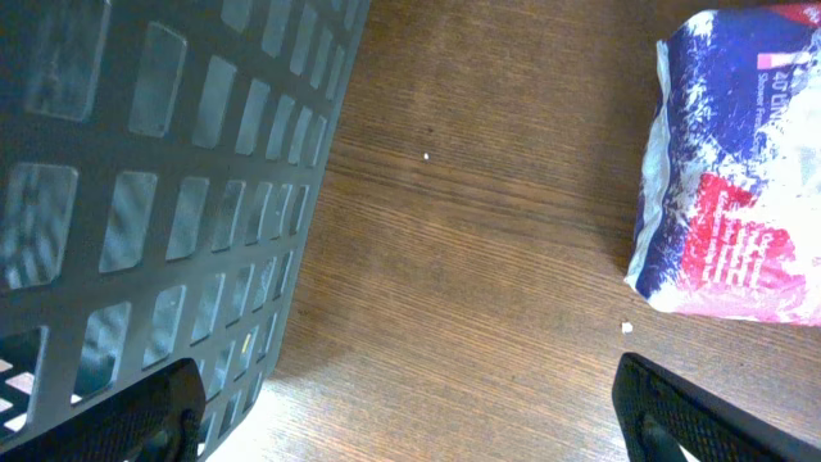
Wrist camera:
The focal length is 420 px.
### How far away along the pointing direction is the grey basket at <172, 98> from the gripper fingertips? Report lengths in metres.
0.046 m or so.

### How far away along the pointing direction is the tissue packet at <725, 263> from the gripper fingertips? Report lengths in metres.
0.079 m or so.

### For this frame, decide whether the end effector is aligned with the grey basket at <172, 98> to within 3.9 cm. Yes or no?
No

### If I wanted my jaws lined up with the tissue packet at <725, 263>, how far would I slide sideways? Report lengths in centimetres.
Something like 13.2 cm to the right.

